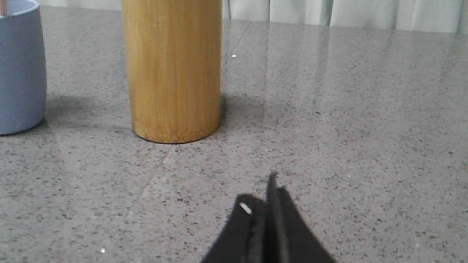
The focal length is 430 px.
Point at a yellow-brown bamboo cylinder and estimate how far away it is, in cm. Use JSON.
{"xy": [172, 11], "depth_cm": 32.1}
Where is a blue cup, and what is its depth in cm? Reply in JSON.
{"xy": [12, 72], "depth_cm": 34.9}
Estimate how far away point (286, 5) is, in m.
0.750
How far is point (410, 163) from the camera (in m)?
0.354
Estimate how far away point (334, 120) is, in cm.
42.2
